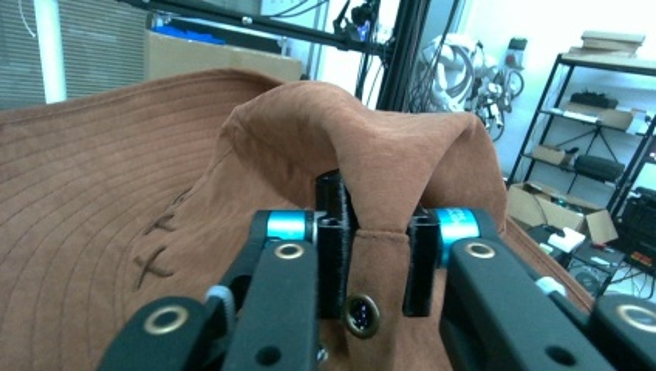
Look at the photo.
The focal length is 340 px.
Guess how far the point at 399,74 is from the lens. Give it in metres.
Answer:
I'd estimate 1.27 metres.
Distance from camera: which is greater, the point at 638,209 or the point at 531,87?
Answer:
The point at 531,87 is further away.
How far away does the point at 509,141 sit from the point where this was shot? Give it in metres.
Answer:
Approximately 3.14 metres.
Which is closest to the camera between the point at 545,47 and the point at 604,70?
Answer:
That would be the point at 604,70.
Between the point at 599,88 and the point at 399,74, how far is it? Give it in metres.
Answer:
Roughly 2.38 metres.
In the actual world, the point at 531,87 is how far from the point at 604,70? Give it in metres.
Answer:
They're about 0.57 metres apart.
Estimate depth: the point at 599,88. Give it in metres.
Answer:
Its depth is about 2.66 metres.
